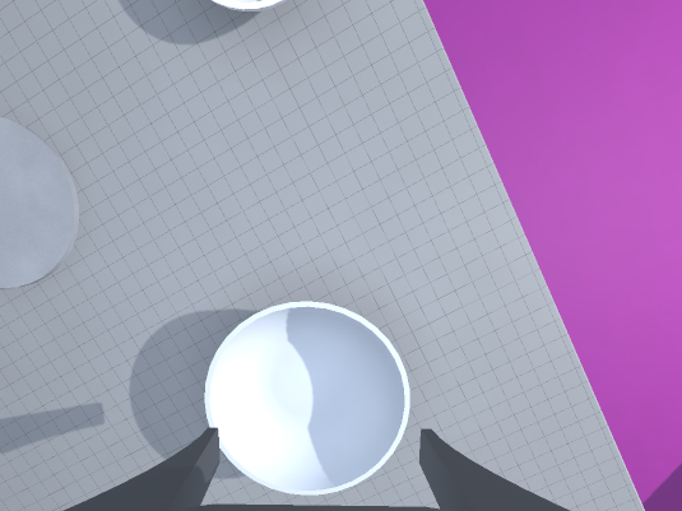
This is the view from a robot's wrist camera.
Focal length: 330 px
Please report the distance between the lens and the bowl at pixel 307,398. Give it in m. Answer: 0.218
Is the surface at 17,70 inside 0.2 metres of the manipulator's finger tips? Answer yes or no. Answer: no
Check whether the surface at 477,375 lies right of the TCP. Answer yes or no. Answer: yes
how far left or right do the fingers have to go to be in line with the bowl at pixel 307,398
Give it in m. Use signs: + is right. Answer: -0.007
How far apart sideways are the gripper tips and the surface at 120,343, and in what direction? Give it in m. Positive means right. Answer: -0.131
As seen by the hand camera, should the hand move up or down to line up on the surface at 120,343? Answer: up
